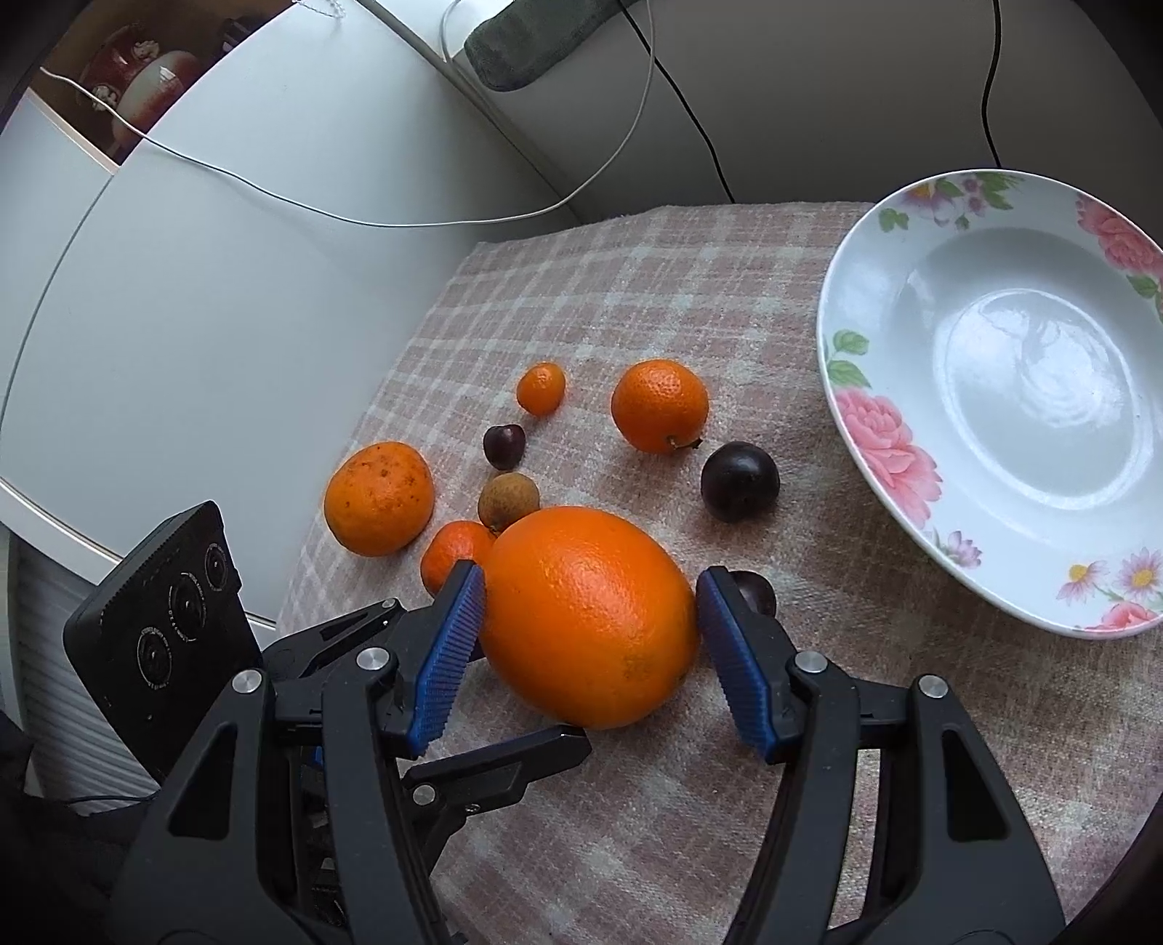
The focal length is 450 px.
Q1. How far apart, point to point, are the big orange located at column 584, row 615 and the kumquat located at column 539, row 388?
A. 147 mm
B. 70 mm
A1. A. 147 mm

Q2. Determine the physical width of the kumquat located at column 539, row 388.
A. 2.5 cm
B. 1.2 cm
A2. A. 2.5 cm

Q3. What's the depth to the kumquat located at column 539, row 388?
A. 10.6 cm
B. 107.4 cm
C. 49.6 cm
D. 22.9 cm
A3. D. 22.9 cm

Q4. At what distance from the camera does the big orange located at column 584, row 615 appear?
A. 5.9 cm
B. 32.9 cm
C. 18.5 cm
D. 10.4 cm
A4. D. 10.4 cm

